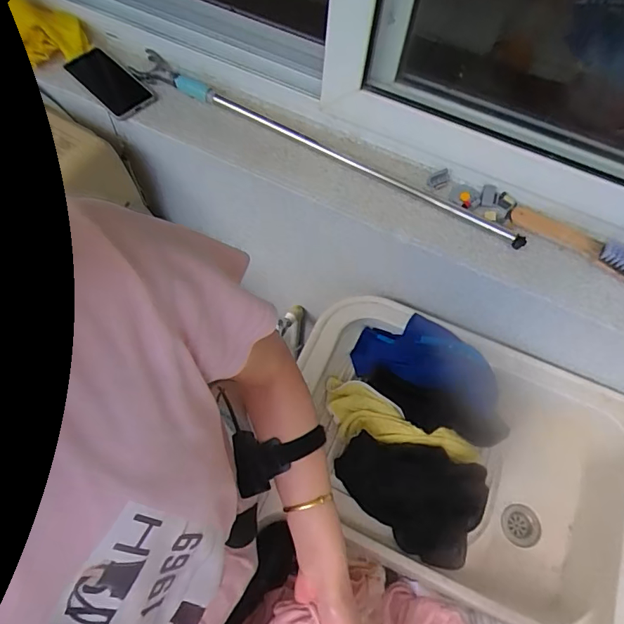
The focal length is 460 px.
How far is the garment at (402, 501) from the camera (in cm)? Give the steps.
Edge pixels: (333, 463), (481, 521)
Actual size parallel to the image plane ≈ 23.8 cm
Size in pixels = √((481 − 333)² + (521 − 463)²) = 159 px
Distance = focal length × actual size ÷ size in pixels = 460 × 23.8 ÷ 159 = 68.9 cm
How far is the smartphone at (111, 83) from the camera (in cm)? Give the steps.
Edge pixels: (76, 57), (140, 110)
Actual size parallel to the image plane ≈ 13.7 cm
Size in pixels = √((140 − 76)² + (110 − 57)²) = 83 px
Distance = focal length × actual size ÷ size in pixels = 460 × 13.7 ÷ 83 = 75.9 cm
